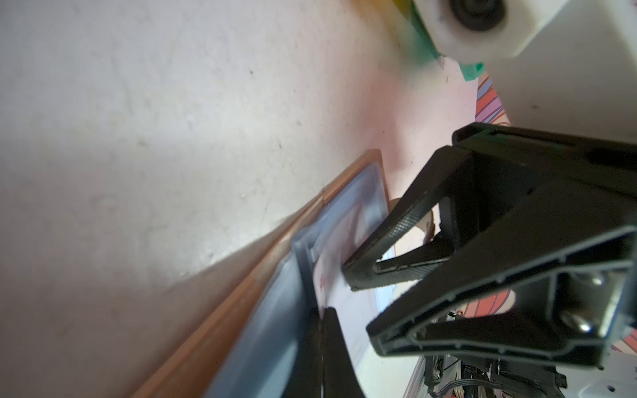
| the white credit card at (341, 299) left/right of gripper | Right |
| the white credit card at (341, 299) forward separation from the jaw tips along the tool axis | 2 centimetres |
